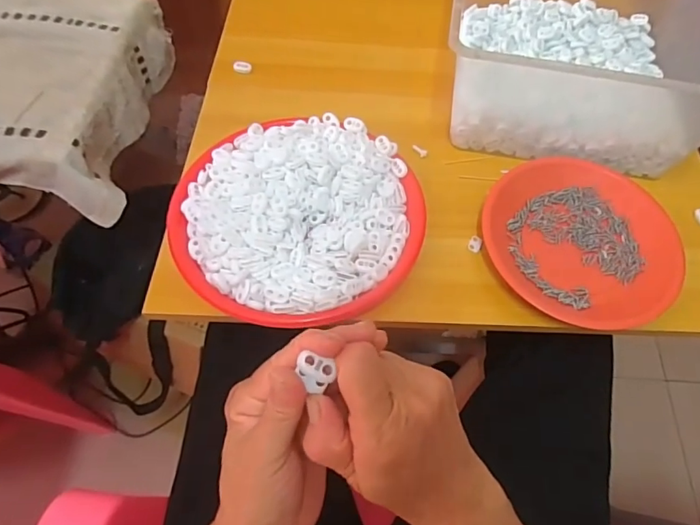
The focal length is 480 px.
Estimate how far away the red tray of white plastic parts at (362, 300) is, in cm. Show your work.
Endpoints: (166, 224), (426, 224)
True span ≈ 25.7 cm
Span in pixels = 426 - 166 = 260 px
Depth = focal length · true span / span in pixels = 480 · 25.7 / 260 = 47.4 cm
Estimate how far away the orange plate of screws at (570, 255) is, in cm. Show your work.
Endpoints: (483, 243), (682, 243)
True span ≈ 20.4 cm
Span in pixels = 682 - 483 = 199 px
Depth = focal length · true span / span in pixels = 480 · 20.4 / 199 = 49.2 cm
